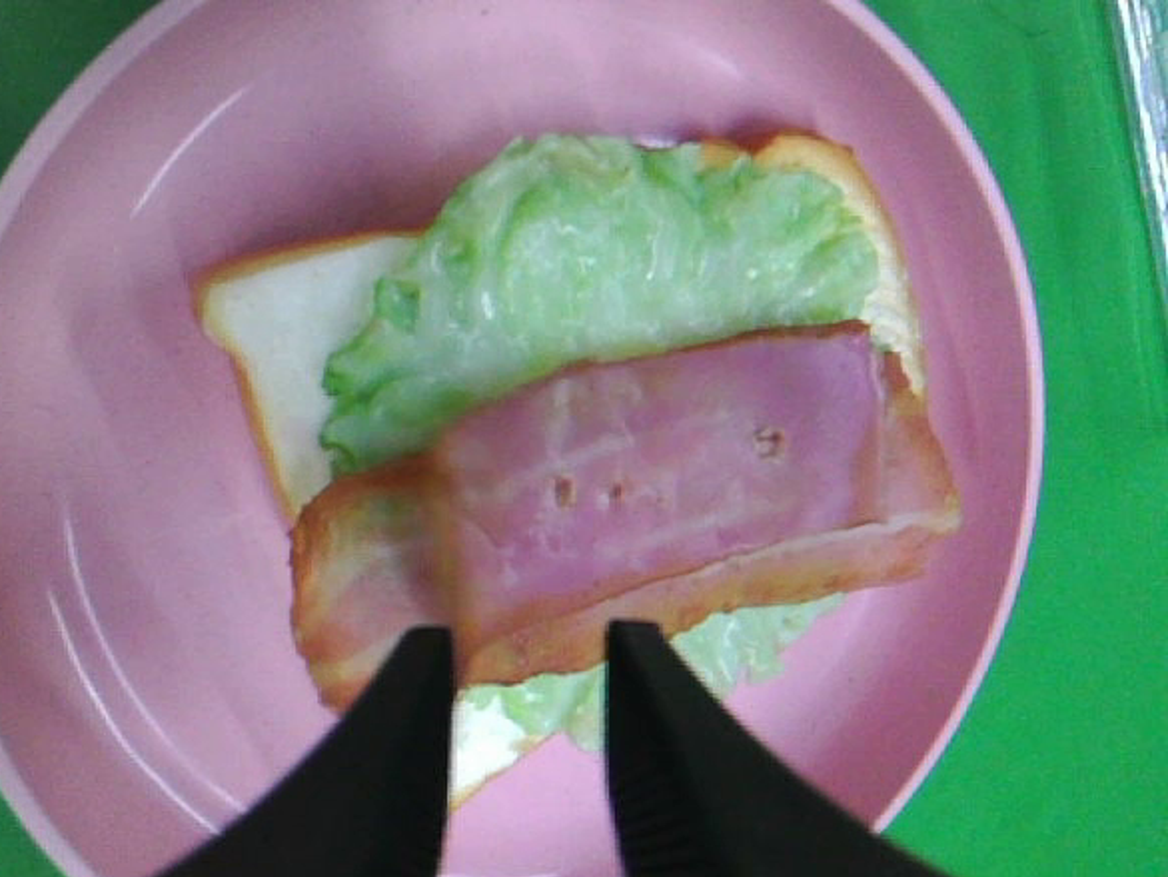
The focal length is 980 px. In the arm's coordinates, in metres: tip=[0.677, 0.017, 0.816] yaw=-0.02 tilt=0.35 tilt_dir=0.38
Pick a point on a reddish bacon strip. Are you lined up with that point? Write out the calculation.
Reddish bacon strip: pixel (757, 468)
Where the gripper would land: (425, 555)
Error right in the image ~ 0.066 m
Error up in the image ~ 0.010 m
Image right, in the arm's axes = (cos(yaw), sin(yaw)) = (cos(-0.02), sin(-0.02)) = (1.000, -0.020)
Image up, in the arm's axes = (-sin(yaw), cos(yaw)) = (0.020, 1.000)
Move = error right * image right + error up * image up = 0.066 * (1.000, -0.020) + 0.010 * (0.020, 1.000) = (0.066, 0.009) m
Target = tip + move = (0.677, 0.017) + (0.066, 0.009) = (0.743, 0.026) m
Length of the move = sqrt(0.066**2 + 0.009**2) = 0.067 m
Lined up (within 0.02 m)? 0.067 >= 0.02, so no
